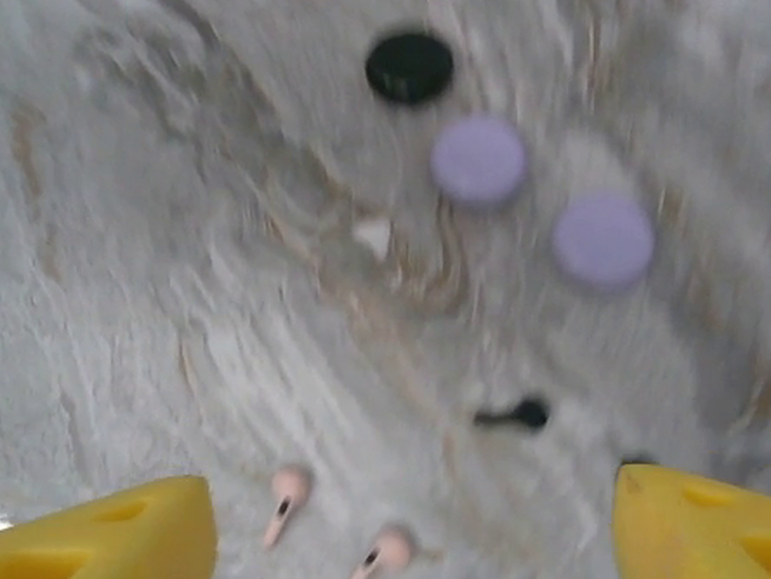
To slide the marble toward the black round disc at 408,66, which way should I push it, left or right, from the camera's view?
[1] right
[2] left
Answer: 1
Tracing a straight line with your finger from the pinkish-pale earbud at 393,548 toward the marble, do you move right or left?
[1] right
[2] left
Answer: 2
Suppose the image is a map with north at the bottom. Is the marble north of the pinkish-pale earbud at 393,548?
[1] yes
[2] no
Answer: 2
Suppose the image is a map with north at the bottom. Is the pinkish-pale earbud at 393,548 north of the black round disc?
[1] yes
[2] no
Answer: 1
